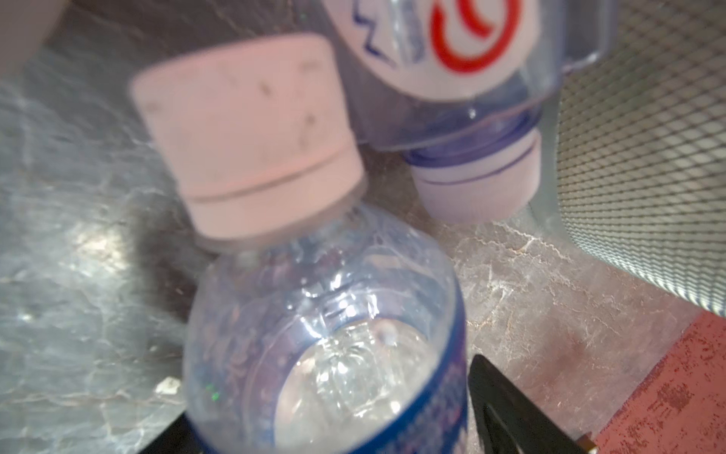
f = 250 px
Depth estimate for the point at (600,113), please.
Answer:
84 millimeters
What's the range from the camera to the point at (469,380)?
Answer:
100 millimeters
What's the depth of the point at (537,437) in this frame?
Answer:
61 millimeters
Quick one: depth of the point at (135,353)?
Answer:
80 millimeters
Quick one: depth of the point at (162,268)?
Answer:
75 millimeters
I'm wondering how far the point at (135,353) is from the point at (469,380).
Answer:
117 millimeters
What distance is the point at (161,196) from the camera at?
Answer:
69 millimeters
